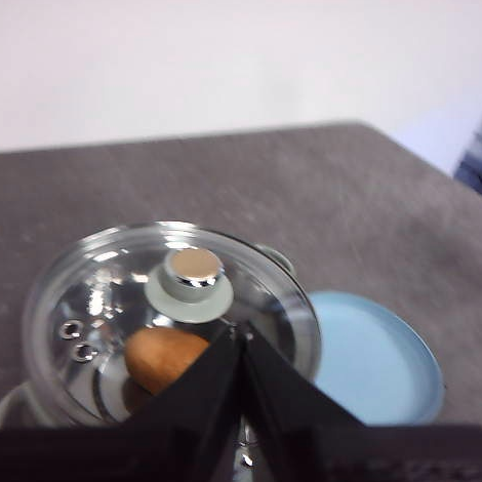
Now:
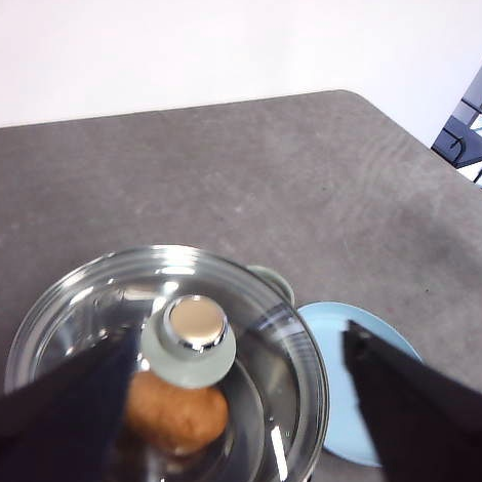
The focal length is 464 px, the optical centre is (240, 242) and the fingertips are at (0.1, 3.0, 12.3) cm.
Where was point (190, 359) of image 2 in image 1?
[188, 300]
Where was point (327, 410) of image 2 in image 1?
[319, 351]
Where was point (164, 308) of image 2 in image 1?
[167, 257]
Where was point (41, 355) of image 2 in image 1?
[58, 304]
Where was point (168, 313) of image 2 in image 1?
[170, 258]
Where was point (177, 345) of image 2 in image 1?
[177, 282]
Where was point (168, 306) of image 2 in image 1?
[170, 253]
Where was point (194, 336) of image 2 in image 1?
[192, 277]
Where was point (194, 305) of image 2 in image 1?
[193, 252]
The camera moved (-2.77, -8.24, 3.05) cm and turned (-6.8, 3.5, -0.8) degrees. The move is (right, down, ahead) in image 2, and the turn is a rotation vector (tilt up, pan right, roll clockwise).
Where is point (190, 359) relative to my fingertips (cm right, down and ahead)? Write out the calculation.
In image 1: (188, 300)
Lens distortion: small
Corrected for the turn = (188, 300) rotated by (6.8, -3.5, 0.8) degrees = (159, 244)
Disparity in y = 244 - 359 = -115 px
Pixels from centre = 244 - 242 = 2 px
Depth = (focal length * move down - pixels from centre * move ahead) / disparity = (464 * (-8.24) - 2 * 3.05) / (-115) = (-3823.36 - 6.1) / (-115) = -3829.46 / (-115) = 33.3 cm
Right of the camera = (x - centre x) * depth / focal length = (190 - 240) * 33.3 / 464 = -3.6 cm
Down from the camera = (y - centre y) * depth / focal length = (359 - 242) * 33.3 / 464 = 8.4 cm
From the fingertips = (right, down, depth) - fingertips = (-3.6, 8.4, 33.3) - (0.1, 3.0, 12.3) = (-3.7, 5.4, 21.0) cm
Between the fingers? no
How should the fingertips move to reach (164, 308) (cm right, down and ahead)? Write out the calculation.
In image 1: (167, 257)
Lens distortion: small
Corrected for the turn = (167, 257) rotated by (6.8, -3.5, 0.8) degrees = (137, 200)
Disparity in y = 200 - 308 = -108 px
Pixels from centre = 200 - 242 = -42 px
Depth = (focal length * move down - pixels from centre * move ahead) / disparity = (464 * (-8.24) - (-42) * 3.05) / (-108) = (-3823.36 - (-128.1)) / (-108) = -3695.26 / (-108) = 34.2 cm
Right of the camera = (x - centre x) * depth / focal length = (164 - 240) * 34.2 / 464 = -5.6 cm
Down from the camera = (y - centre y) * depth / focal length = (308 - 242) * 34.2 / 464 = 4.9 cm
From the fingertips = (right, down, depth) - fingertips = (-5.6, 4.9, 34.2) - (0.1, 3.0, 12.3) = (-5.7, 1.9, 21.9) cm
Between the fingers? no
